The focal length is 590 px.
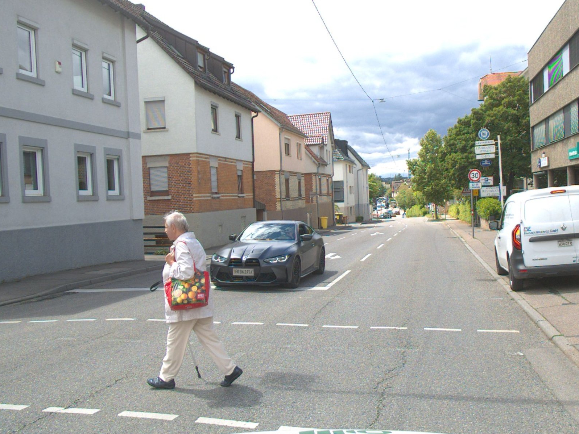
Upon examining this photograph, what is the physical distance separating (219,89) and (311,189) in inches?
1041

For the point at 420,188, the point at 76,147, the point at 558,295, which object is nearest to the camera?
the point at 558,295

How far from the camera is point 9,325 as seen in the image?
9.66 meters

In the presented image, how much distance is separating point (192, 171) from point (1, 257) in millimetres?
13214

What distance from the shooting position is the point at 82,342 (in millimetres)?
7504

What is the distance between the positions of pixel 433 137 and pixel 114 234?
6094 cm

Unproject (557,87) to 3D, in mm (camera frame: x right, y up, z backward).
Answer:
(14782, 6848, -31712)

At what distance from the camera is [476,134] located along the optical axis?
143ft

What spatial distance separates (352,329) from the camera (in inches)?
315

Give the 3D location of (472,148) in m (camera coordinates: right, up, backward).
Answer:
(13.63, 4.86, -43.10)

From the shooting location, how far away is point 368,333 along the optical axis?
7641mm

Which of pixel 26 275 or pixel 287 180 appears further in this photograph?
pixel 287 180

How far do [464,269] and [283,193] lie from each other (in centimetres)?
2814

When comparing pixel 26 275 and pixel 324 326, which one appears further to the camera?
pixel 26 275

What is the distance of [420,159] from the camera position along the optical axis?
248 ft

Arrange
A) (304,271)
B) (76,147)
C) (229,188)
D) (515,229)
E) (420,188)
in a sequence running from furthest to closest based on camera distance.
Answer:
(420,188)
(229,188)
(76,147)
(304,271)
(515,229)

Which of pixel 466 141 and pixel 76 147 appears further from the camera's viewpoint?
pixel 466 141

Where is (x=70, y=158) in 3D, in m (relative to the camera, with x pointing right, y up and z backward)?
(-6.52, 1.66, -17.72)

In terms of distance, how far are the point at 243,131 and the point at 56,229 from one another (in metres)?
18.3

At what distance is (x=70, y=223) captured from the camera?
1767 centimetres

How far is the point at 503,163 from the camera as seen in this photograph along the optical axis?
42.3 m

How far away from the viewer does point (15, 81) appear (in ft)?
51.0

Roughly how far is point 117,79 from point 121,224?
15.6ft
